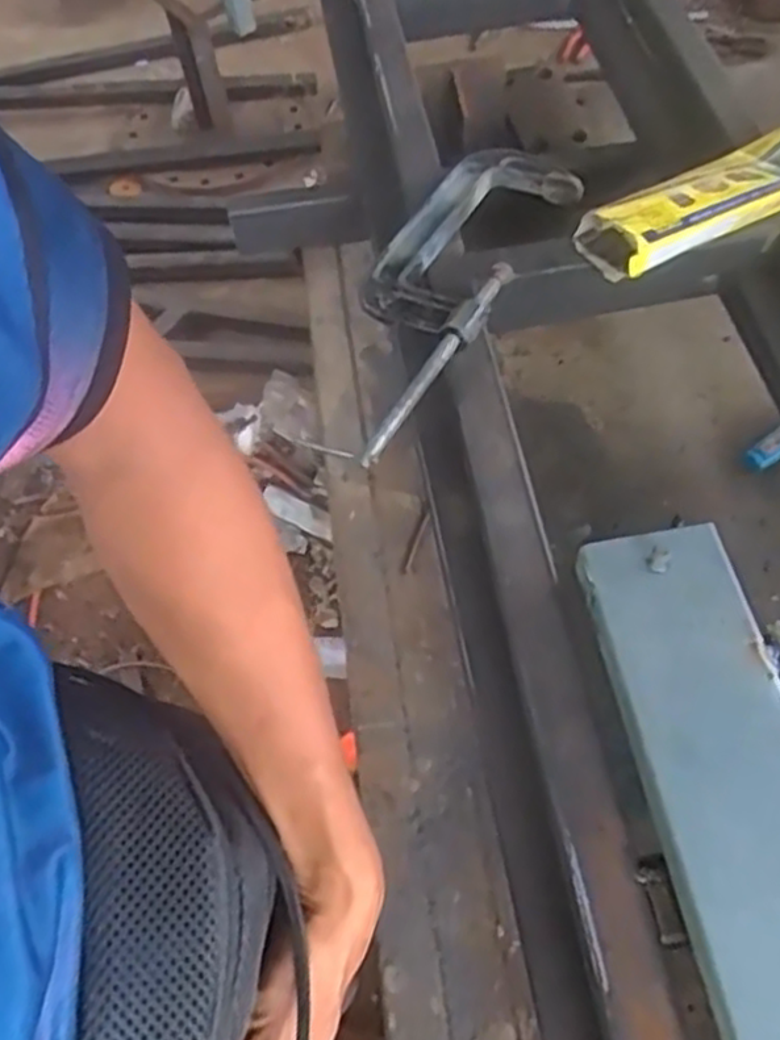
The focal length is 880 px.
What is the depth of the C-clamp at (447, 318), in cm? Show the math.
Edges: (578, 177), (360, 463)
Real span ≈ 30.0 cm
Span in pixels = √((578 - 360)² + (463 - 177)²) = 360 px
Distance from the camera = focal length × real span / span in pixels = 880 × 30.0 / 360 = 73.3 cm
